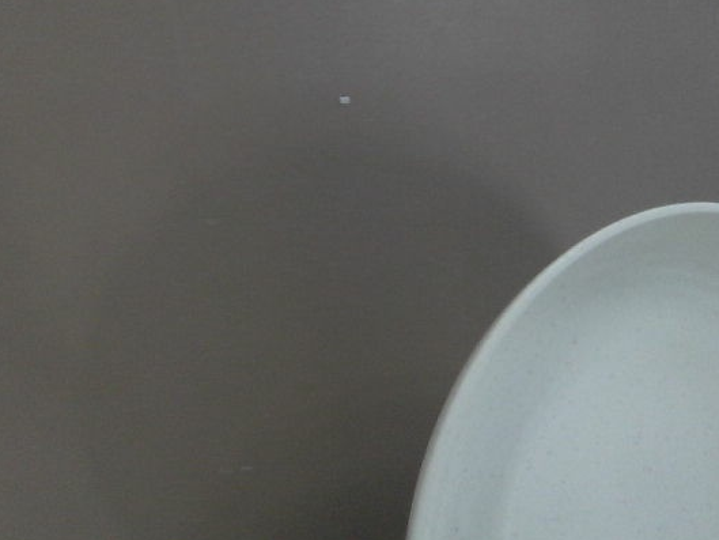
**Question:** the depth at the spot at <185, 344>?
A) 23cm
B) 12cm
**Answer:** A

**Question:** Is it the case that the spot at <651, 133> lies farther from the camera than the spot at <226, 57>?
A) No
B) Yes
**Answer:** B

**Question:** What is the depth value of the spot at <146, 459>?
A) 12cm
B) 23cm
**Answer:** B

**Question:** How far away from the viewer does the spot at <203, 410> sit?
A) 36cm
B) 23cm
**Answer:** B

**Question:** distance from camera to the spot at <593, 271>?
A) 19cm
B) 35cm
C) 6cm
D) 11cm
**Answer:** A

